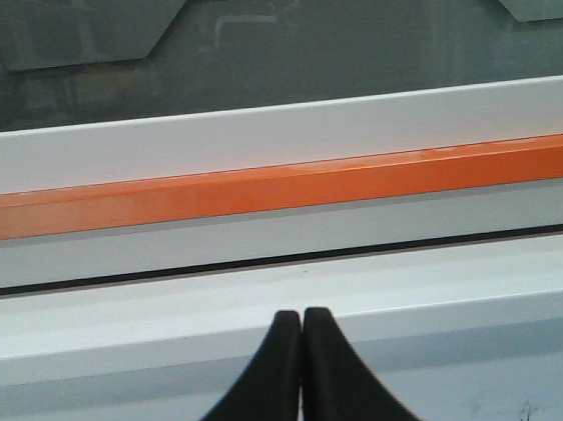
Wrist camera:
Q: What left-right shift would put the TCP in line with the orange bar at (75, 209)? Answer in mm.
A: Left 130 millimeters.
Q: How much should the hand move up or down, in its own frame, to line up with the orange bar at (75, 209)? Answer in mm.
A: Down 29 millimeters.
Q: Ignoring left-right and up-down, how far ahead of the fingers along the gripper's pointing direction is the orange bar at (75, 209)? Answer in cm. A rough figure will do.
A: 17 centimeters.
